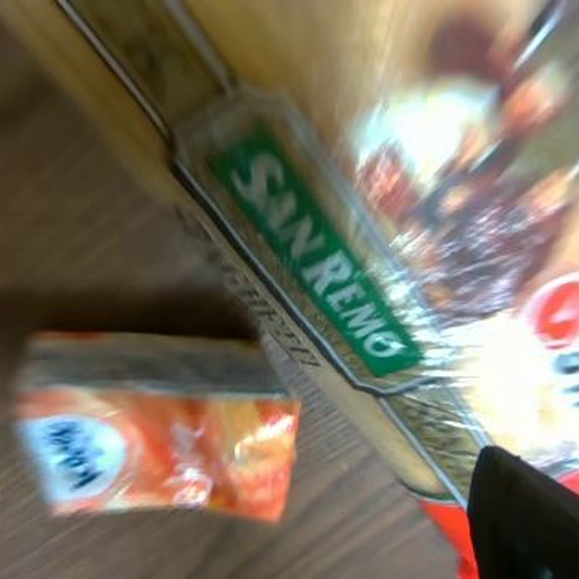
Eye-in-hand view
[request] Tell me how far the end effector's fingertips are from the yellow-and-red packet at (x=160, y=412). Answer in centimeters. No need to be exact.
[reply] about 4 cm
